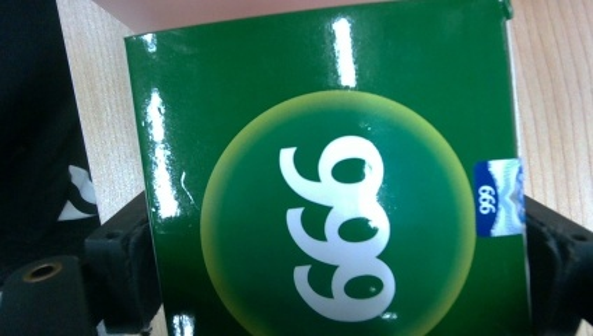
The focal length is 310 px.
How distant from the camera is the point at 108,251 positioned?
0.207 ft

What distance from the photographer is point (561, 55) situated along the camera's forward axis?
136mm

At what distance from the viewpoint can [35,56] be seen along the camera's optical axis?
0.511ft

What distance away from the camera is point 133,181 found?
0.13 m

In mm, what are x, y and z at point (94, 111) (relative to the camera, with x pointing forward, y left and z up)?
(132, 88, 25)

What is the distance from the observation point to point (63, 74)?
170 mm

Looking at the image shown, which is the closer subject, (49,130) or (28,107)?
(28,107)

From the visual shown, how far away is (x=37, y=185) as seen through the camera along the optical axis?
0.21 metres

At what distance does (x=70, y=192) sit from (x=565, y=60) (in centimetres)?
31.6

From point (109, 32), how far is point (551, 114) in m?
0.20

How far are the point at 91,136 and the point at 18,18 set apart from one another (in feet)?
0.26

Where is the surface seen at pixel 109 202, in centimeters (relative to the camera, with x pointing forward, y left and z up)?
(13.3, 8.2, -1.5)

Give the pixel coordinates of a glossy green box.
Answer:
(329,210)

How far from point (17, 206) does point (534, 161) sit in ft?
1.04

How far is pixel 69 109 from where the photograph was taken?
0.628 ft

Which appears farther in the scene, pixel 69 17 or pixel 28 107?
pixel 28 107

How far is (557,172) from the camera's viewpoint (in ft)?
0.46

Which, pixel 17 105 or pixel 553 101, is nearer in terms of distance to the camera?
pixel 553 101
